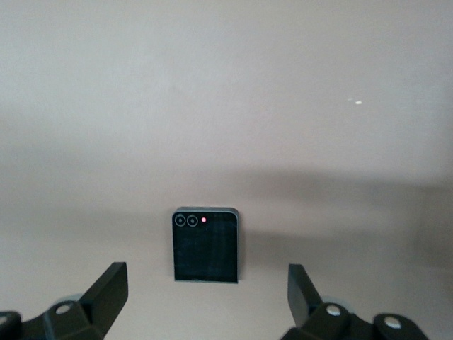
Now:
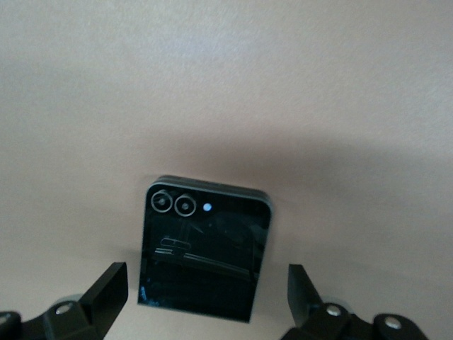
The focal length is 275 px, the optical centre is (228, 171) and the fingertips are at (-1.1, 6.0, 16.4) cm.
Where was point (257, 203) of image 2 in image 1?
[230, 214]
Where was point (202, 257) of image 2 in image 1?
[204, 247]
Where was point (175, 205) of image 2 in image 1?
[187, 221]
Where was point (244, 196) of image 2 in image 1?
[222, 211]
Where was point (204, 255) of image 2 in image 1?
[205, 246]
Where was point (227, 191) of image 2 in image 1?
[213, 210]
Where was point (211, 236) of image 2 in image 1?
[208, 235]
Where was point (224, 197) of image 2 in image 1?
[211, 213]
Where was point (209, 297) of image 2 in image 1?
[212, 268]
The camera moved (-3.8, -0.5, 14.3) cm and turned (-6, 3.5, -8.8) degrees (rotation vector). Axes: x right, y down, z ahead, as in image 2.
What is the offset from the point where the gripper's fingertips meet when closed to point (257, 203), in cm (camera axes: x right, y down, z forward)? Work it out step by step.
Match in image 1: (230, 214)
Lens distortion: small
With the camera's turn undone = (230, 214) rotated by (6, -3.5, 8.8) degrees = (209, 184)
Shift in x = 209 − 257 = -48 px
Pixels from centre = 209 − 228 = -19 px
Depth = (focal length × move right − pixels from centre × move ahead) / shift = (275 × (-3.8) − (-19) × 14.3) / (-48) = (-1045 − (-271.7)) / (-48) = -773.3 / (-48) = 16.1 cm
Right of the camera = (x − centre x) × depth / focal length = (257 − 228) × 16.1 / 275 = 1.7 cm
Down from the camera = (y − centre y) × depth / focal length = (203 − 171) × 16.1 / 275 = 1.9 cm
Offset = (right, down, depth) − fingertips = (1.7, 1.9, 16.1) − (-1.1, 6.0, 16.4) = (2.8, -4.1, -0.3) cm
Between the fingers? no
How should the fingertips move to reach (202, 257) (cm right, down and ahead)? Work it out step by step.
Match in image 1: (204, 247)
Lens distortion: small
With the camera's turn undone = (204, 247) rotated by (6, -3.5, 8.8) degrees = (179, 212)
Shift in y = 212 − 257 = -45 px
Pixels from centre = 212 − 171 = 41 px
Depth = (focal length × move down − pixels from centre × move ahead) / shift = (275 × (-0.5) − 41 × 14.3) / (-45) = (-137.5 − 586.3) / (-45) = -723.8 / (-45) = 16.1 cm
Right of the camera = (x − centre x) × depth / focal length = (202 − 228) × 16.1 / 275 = -1.5 cm
Down from the camera = (y − centre y) × depth / focal length = (257 − 171) × 16.1 / 275 = 5.0 cm
Offset = (right, down, depth) − fingertips = (-1.5, 5.0, 16.1) − (-1.1, 6.0, 16.4) = (-0.4, -1.0, -0.3) cm
Between the fingers? yes
